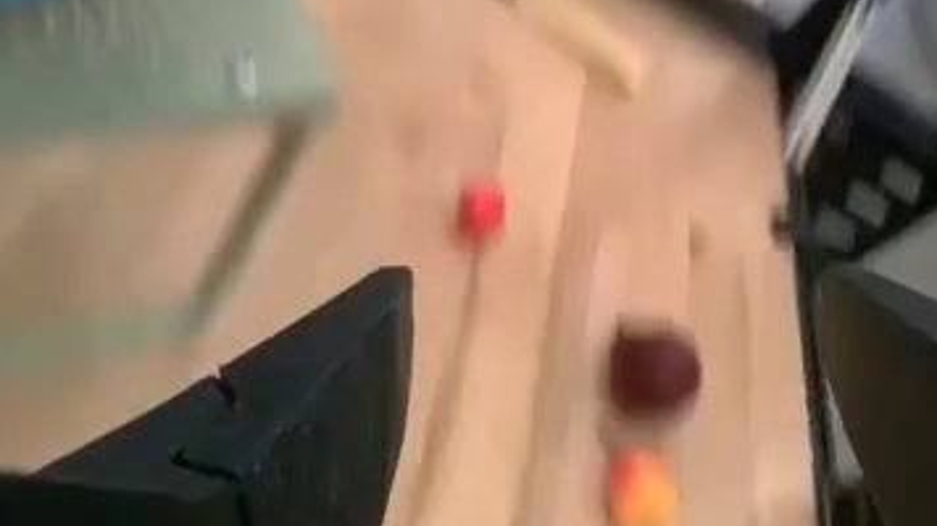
the dark red ball fruit seen at (651, 358) width estimate ... 5 centimetres
the dark red ball fruit seen at (651, 358) range from camera ... 43 centimetres
